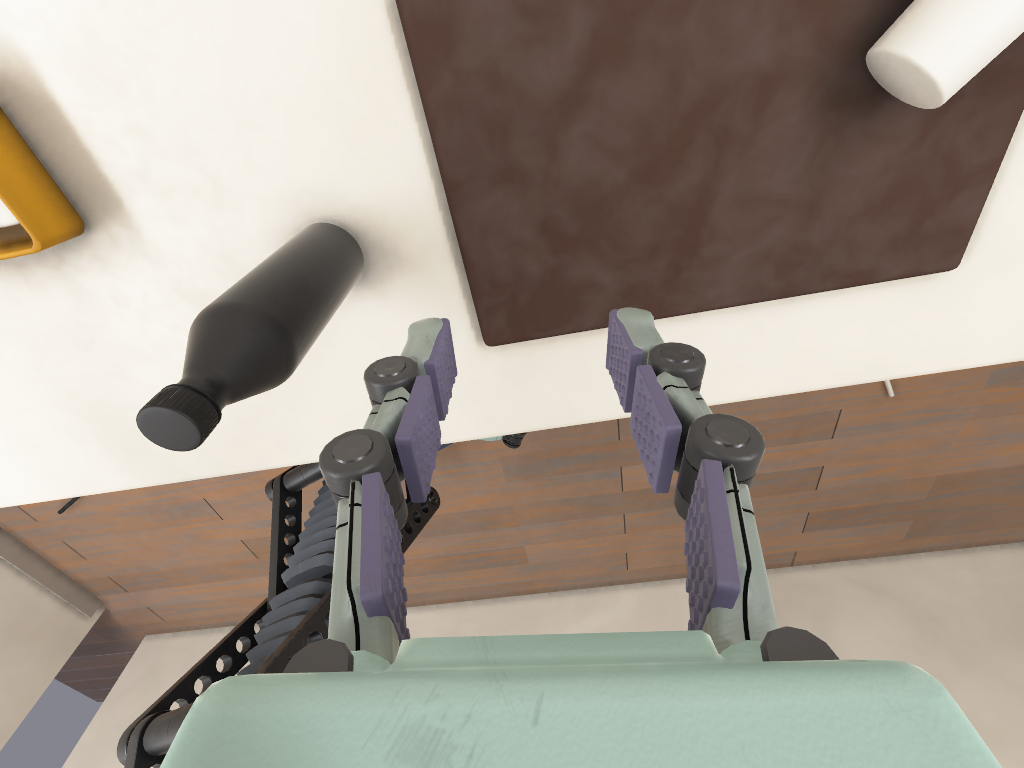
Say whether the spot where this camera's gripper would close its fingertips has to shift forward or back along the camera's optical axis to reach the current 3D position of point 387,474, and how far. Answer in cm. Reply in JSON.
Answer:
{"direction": "back", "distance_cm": 4.3}

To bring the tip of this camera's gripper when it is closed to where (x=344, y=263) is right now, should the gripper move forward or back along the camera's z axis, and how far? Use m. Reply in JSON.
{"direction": "forward", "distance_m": 0.252}

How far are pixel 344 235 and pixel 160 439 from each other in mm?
248

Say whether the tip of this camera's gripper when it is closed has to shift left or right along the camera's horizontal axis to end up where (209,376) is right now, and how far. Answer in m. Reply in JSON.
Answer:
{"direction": "left", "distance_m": 0.176}

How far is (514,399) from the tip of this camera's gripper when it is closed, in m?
0.41

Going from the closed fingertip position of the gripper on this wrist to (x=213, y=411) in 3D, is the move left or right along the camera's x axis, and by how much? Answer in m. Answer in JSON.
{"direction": "left", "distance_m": 0.167}

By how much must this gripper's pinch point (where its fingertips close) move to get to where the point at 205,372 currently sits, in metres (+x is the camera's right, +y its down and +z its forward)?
(-0.179, -0.002, 0.111)

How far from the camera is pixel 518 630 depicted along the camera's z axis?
2077 millimetres

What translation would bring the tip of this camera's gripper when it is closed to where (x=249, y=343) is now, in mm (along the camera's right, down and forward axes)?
(-165, -20, 130)

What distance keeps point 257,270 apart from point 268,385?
9.3 cm

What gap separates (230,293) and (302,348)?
0.179 ft

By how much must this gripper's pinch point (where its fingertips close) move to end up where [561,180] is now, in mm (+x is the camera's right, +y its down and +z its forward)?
(37, -172, 246)

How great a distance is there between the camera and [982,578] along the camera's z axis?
74.58 inches

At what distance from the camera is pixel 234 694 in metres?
0.05

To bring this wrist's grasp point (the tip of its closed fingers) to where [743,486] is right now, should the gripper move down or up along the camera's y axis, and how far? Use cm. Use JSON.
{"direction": "down", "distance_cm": 2.6}

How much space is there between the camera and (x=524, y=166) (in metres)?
0.38

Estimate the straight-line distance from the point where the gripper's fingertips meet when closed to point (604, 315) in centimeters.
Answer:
34.1

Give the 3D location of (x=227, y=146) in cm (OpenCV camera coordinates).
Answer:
(-24.6, -20.5, 38.5)

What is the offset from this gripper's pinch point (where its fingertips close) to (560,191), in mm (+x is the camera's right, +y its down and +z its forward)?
(36, -164, 252)

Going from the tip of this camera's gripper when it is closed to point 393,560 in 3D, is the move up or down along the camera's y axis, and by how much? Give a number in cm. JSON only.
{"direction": "down", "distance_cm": 3.7}
